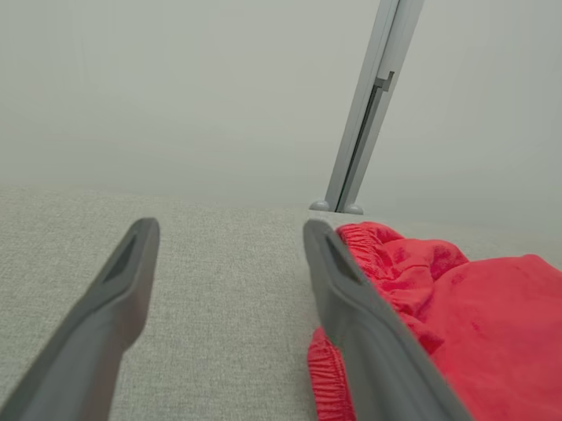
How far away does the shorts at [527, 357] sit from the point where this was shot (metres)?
0.261 metres.

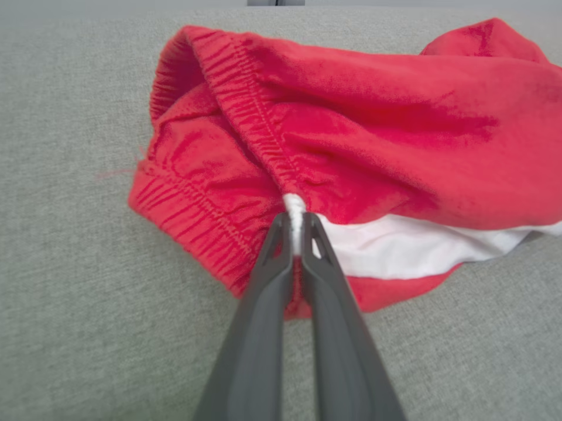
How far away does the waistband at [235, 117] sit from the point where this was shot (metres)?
0.112 metres.

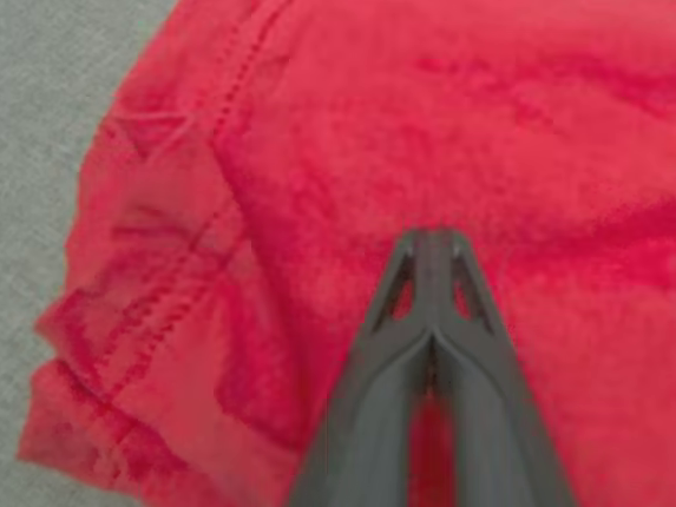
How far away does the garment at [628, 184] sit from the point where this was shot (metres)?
0.096 metres.

